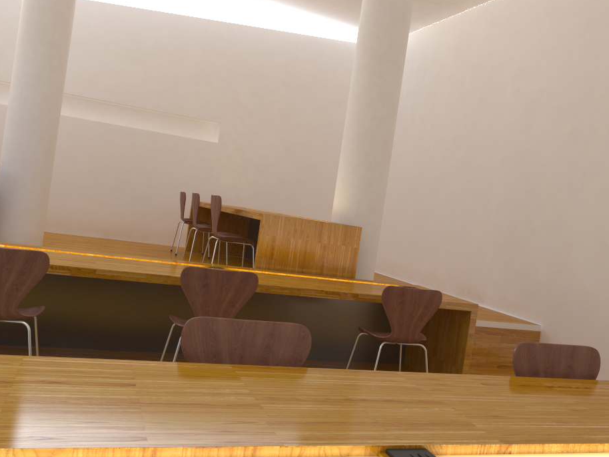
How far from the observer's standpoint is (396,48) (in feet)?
15.7

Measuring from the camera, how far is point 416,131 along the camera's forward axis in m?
7.31

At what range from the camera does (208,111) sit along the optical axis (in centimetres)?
752

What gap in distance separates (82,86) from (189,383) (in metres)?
6.44

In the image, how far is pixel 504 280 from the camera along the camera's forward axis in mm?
5451

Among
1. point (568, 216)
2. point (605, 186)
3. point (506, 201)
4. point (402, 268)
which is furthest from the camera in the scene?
point (402, 268)

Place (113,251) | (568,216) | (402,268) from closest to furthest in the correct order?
(568,216) < (113,251) < (402,268)

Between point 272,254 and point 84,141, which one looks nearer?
point 272,254

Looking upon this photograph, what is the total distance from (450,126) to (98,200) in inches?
167

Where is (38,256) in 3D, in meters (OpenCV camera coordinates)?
(-1.17, 0.12, 2.64)

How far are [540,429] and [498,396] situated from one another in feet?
0.81

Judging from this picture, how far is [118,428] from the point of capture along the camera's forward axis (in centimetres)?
106

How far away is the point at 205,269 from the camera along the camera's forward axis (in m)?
2.88

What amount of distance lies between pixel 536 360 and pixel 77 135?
628cm

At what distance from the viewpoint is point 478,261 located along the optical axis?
585cm

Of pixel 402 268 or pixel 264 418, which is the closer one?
pixel 264 418

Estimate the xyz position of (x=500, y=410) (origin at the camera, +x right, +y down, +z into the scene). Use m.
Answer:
(0.50, 0.46, 1.50)

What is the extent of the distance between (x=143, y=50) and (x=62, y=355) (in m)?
4.74

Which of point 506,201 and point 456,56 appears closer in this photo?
point 506,201

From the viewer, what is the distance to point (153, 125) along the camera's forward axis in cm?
752

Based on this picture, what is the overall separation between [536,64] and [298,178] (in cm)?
352

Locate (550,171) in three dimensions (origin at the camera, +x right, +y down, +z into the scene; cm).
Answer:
(212, -49, 506)

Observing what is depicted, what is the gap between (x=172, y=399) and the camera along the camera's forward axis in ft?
4.09
